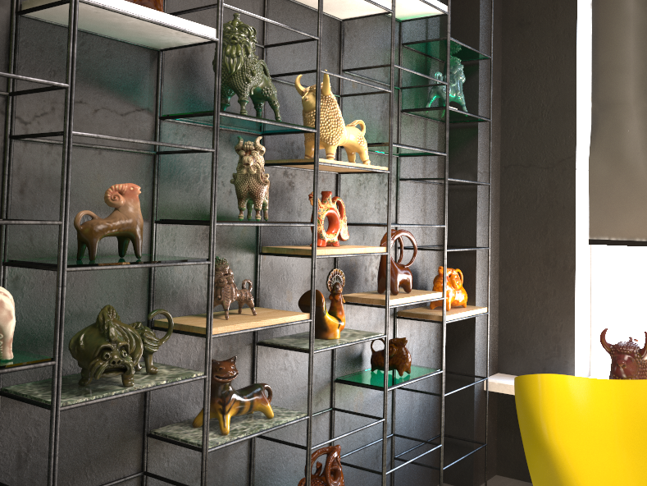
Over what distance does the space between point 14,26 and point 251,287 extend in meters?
1.11

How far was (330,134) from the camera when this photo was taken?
8.97ft

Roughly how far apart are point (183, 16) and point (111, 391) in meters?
1.23

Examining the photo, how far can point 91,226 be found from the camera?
78.3 inches

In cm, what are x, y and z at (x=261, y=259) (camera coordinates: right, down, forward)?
(-23, 6, 279)

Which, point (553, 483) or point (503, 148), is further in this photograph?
point (503, 148)

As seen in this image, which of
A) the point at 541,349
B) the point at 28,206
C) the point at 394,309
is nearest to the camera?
the point at 28,206

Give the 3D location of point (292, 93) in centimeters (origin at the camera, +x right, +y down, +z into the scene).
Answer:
(-13, -60, 288)

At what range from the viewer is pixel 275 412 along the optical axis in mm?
2622

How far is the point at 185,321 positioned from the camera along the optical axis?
2.36 m

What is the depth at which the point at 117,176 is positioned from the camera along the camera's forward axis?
224cm

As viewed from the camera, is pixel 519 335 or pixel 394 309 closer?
pixel 394 309

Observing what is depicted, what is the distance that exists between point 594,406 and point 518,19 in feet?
7.73

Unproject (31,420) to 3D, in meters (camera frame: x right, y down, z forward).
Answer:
(-0.80, 0.48, 2.07)

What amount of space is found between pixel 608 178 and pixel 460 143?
2.61ft

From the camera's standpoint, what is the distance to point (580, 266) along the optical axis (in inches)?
153

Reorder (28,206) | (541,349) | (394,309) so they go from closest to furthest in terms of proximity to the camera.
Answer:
(28,206)
(394,309)
(541,349)

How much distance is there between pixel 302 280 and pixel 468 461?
1616 mm

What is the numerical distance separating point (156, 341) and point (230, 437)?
408 mm

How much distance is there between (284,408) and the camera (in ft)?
8.79

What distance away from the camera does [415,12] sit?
3365 millimetres

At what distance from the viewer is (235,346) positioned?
2.70 meters

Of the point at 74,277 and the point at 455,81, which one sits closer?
the point at 74,277
